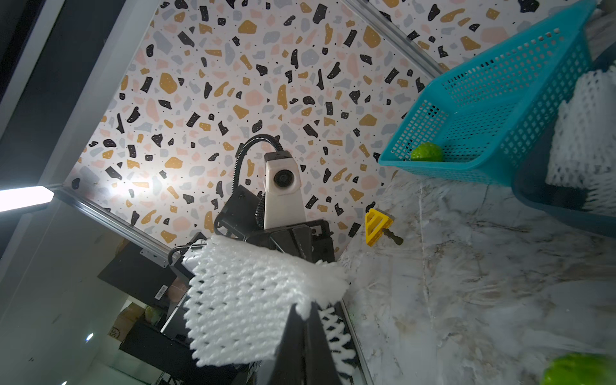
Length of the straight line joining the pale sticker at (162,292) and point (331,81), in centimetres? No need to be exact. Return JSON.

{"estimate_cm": 100}

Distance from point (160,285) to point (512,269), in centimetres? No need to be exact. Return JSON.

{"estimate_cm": 108}

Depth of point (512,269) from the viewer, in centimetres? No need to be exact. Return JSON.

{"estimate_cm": 29}

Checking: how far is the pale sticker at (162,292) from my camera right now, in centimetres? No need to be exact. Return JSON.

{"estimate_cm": 87}

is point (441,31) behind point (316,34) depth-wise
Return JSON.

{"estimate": false}

